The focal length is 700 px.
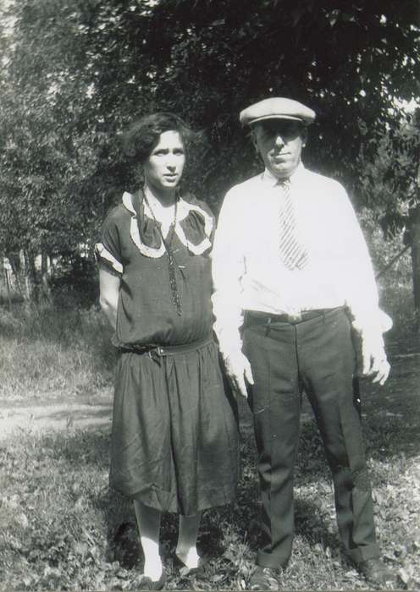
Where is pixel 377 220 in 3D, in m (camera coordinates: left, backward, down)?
(-1.88, -7.84, -0.85)

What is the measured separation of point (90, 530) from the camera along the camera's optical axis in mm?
3850

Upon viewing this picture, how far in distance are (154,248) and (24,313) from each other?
980cm

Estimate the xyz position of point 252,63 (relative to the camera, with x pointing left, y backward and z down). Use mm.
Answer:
(-334, -5434, -1821)

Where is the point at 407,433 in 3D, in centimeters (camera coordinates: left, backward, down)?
(-159, -558, 110)

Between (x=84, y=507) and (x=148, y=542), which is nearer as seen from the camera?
(x=148, y=542)

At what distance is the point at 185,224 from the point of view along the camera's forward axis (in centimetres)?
316

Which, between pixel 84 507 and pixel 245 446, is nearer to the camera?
pixel 84 507

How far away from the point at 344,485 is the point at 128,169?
216 inches

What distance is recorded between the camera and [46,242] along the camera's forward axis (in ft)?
53.2

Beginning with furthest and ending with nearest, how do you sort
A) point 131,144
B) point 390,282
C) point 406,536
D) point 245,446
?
point 390,282
point 245,446
point 406,536
point 131,144

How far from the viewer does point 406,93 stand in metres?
5.98

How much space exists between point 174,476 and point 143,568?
62 cm

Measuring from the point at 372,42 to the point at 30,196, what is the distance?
1183 centimetres

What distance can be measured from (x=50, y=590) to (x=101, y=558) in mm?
374

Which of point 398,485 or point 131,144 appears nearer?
point 131,144

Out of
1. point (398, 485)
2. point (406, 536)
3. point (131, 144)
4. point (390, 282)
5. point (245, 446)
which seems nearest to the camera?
point (131, 144)

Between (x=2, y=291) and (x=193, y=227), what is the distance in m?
23.4

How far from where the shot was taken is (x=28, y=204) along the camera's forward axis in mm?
15930

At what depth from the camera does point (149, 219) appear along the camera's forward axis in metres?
3.08

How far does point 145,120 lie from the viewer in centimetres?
307

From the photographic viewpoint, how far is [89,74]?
750 centimetres

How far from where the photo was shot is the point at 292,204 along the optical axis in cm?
304
